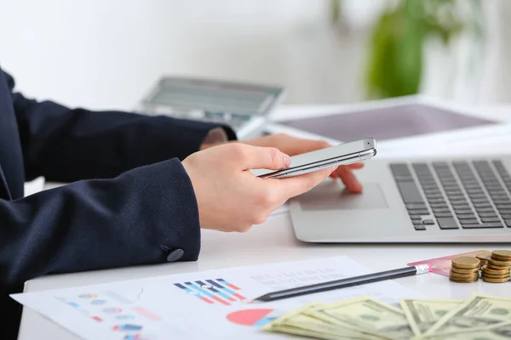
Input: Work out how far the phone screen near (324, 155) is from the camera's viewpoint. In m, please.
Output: 1.29
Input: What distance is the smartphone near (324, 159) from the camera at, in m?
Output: 1.28
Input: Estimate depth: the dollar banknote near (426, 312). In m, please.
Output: 1.12
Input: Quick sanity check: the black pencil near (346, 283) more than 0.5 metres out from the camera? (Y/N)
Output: Y.
